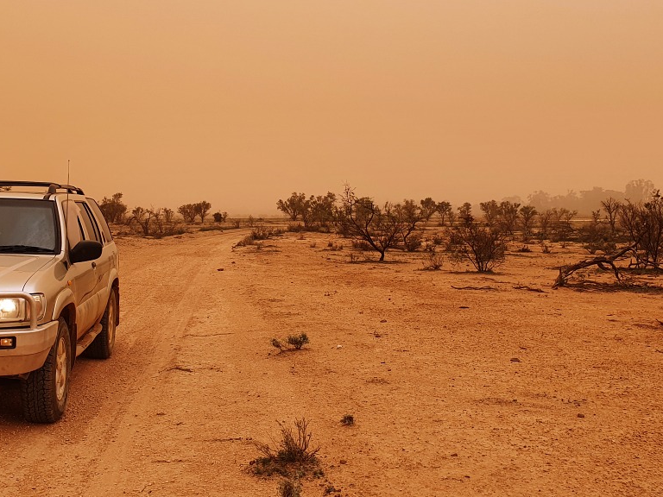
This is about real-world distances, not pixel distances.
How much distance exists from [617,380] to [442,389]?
2165 millimetres

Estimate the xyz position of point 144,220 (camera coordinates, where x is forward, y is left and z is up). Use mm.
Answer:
(51494, 16082, 2419)

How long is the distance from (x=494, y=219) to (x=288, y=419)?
6057 cm

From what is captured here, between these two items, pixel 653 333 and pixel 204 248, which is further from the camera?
pixel 204 248

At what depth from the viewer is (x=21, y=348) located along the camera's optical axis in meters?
4.66

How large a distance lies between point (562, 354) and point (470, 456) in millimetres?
4071

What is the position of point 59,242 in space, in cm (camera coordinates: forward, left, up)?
(587, 264, 5)

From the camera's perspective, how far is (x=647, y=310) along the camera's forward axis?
1192 cm

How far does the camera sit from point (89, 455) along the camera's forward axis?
4617 mm

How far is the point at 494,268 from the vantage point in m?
21.2

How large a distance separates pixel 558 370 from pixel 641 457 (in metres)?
2.70

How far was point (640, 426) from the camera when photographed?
520cm

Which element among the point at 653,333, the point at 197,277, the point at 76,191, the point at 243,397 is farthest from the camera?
the point at 197,277

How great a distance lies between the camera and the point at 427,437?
502 centimetres

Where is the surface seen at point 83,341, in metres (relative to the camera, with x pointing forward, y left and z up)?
(6.49, 2.68, -1.00)

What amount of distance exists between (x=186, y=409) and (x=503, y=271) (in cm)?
1630

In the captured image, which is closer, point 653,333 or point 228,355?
point 228,355

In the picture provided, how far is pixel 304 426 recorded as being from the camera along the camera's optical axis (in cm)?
500

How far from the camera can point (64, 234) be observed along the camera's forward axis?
596cm

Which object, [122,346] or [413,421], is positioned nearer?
[413,421]

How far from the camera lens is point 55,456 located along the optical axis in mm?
4567

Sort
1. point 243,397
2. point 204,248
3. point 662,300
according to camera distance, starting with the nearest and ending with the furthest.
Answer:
point 243,397 → point 662,300 → point 204,248

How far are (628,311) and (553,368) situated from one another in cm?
563
